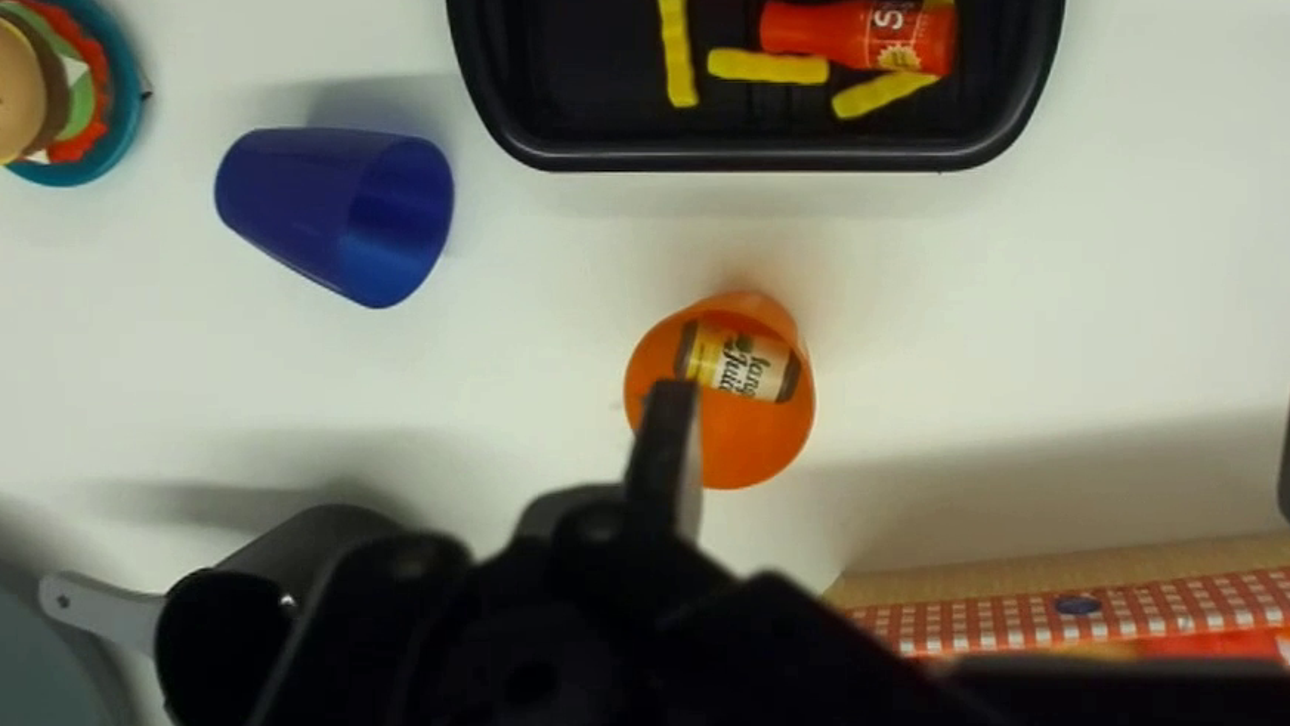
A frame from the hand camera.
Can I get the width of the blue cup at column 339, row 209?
6.8 centimetres

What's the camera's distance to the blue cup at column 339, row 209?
44.4 centimetres

